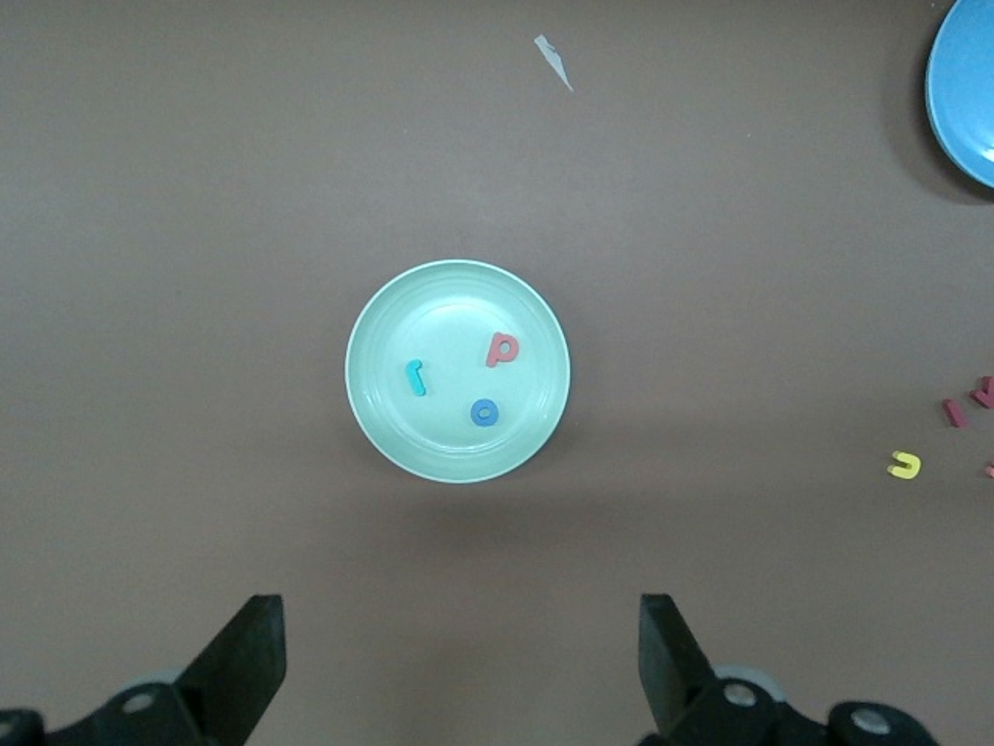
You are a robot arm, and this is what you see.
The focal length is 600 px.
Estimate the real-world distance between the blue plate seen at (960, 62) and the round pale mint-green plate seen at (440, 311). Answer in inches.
19.4 inches
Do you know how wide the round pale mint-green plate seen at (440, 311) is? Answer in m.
0.197 meters
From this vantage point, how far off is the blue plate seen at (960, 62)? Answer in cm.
50.9 centimeters
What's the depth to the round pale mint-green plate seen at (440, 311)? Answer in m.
0.542 meters
